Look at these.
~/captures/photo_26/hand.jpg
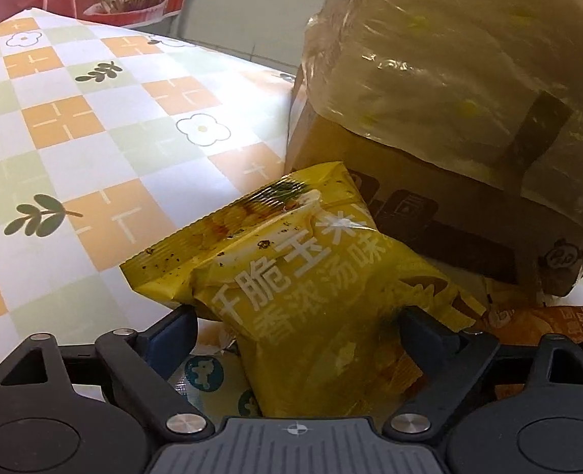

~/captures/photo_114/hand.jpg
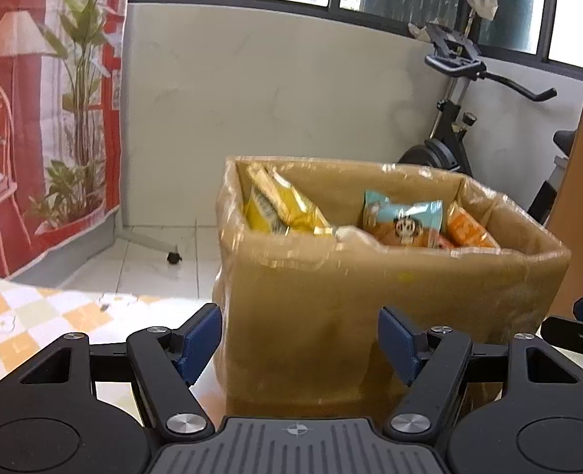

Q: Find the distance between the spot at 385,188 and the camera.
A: 41.3 centimetres
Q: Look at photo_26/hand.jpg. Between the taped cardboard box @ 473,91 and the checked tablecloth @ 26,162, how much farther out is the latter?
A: 3.2 centimetres
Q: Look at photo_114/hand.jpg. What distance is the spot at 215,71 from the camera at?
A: 141.5 centimetres
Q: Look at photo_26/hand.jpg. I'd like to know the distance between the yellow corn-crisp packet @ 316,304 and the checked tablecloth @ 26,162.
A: 20.9 centimetres
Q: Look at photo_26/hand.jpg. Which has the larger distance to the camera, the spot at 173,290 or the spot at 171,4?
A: the spot at 171,4
